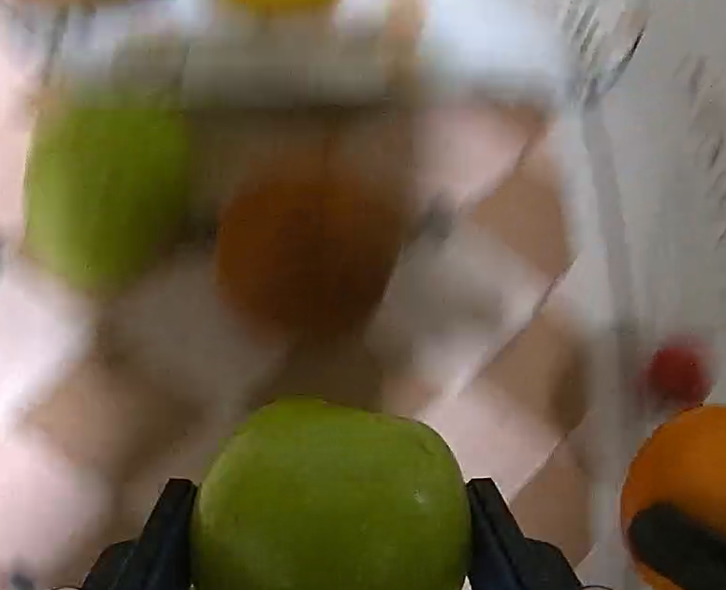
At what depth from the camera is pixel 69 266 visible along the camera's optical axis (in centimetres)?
15.8

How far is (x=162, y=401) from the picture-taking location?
0.620ft

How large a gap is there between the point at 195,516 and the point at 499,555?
54 mm

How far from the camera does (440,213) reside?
8.68 inches

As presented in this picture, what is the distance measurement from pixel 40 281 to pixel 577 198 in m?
0.22

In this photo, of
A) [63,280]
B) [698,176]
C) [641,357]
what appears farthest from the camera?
[698,176]

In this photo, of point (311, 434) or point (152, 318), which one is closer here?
point (311, 434)

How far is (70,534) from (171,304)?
0.09 meters

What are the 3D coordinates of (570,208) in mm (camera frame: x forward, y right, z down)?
(235, 89, -38)

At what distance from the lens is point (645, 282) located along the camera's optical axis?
24.0cm

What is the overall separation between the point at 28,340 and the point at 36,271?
2.5cm

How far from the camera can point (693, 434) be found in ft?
0.48

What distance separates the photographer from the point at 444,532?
0.300 ft

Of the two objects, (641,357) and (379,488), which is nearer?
(379,488)

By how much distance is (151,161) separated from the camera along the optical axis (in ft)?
0.51

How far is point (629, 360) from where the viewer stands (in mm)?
233

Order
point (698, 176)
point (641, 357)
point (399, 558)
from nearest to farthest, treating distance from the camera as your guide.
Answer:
point (399, 558) < point (641, 357) < point (698, 176)

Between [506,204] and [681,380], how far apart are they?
104mm

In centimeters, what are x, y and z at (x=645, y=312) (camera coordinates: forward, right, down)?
(23.8, 12.8, 0.6)

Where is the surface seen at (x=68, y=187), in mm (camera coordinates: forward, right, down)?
(149, -84, -33)

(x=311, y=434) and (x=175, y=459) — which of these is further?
(x=175, y=459)

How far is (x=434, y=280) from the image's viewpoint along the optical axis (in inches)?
8.53

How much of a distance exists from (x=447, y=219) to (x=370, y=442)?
140 mm
